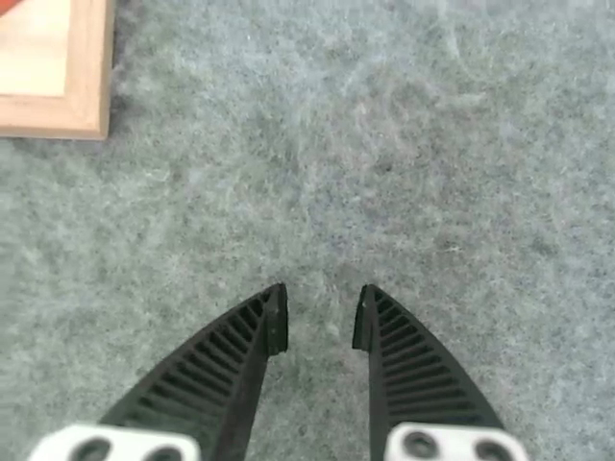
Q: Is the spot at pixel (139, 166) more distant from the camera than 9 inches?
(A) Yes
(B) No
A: (B)
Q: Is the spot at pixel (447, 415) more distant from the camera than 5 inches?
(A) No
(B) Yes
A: (A)
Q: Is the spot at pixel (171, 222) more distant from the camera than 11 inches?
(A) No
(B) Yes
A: (A)
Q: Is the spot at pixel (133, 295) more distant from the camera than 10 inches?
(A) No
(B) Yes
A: (A)
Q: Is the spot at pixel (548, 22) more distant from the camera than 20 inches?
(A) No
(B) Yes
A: (A)
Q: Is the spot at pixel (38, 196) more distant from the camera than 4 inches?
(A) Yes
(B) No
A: (A)
